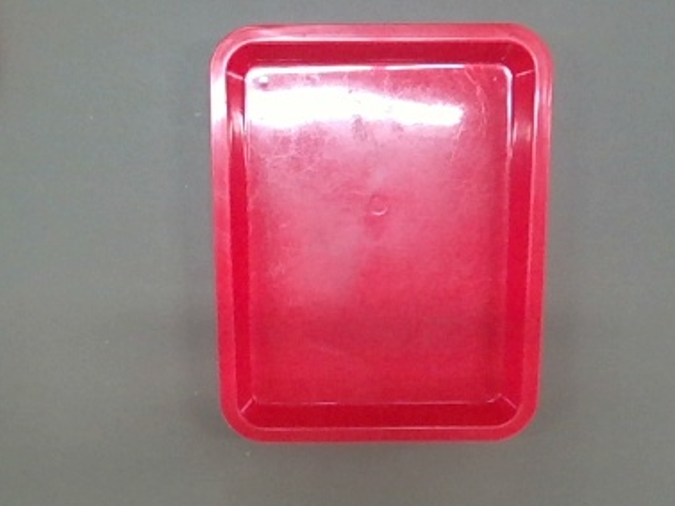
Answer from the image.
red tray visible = yes
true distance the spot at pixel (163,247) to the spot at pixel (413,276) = 0.212 meters
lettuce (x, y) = can't see any lettuce
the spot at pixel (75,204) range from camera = 0.581 meters
